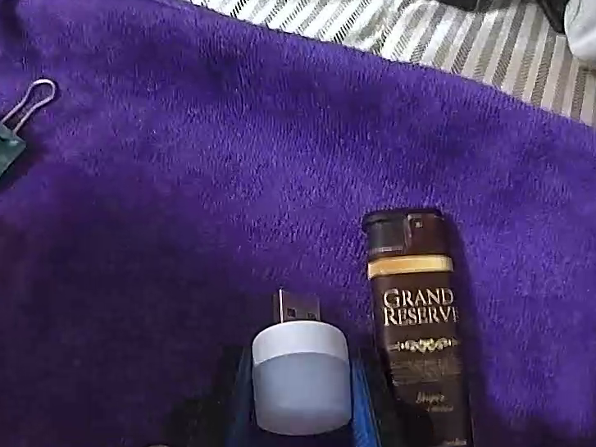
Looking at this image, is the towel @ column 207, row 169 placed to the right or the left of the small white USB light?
left

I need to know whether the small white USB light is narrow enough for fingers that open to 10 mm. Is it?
No.

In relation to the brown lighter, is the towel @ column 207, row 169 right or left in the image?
left

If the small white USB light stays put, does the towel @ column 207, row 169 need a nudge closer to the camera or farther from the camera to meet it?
closer

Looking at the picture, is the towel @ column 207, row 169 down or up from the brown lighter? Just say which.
up

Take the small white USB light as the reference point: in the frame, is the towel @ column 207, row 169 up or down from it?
up

